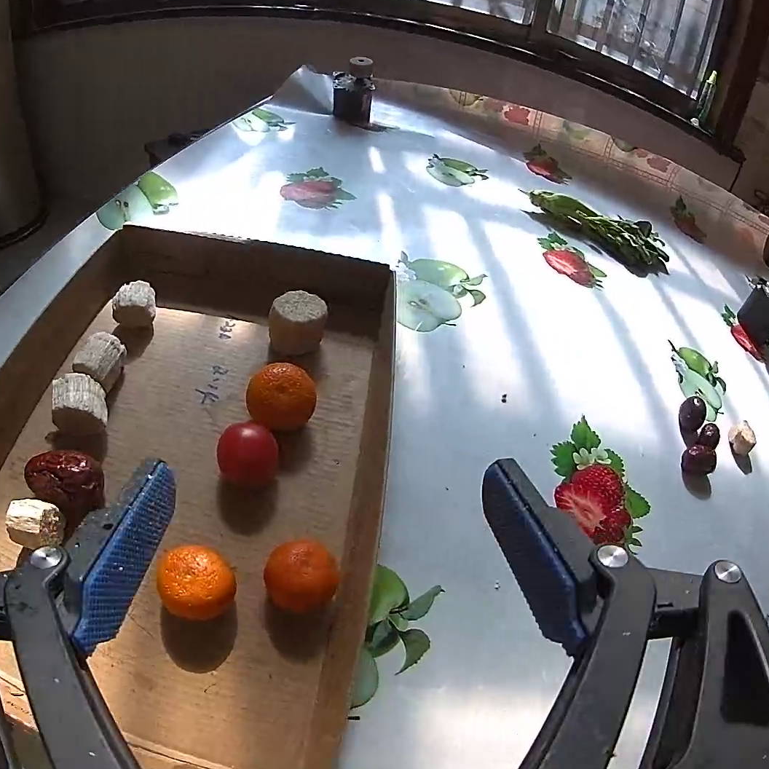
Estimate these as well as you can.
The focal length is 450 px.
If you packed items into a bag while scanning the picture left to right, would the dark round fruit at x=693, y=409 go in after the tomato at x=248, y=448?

yes

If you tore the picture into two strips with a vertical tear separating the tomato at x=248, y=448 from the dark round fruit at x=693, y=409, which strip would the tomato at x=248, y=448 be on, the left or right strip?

left

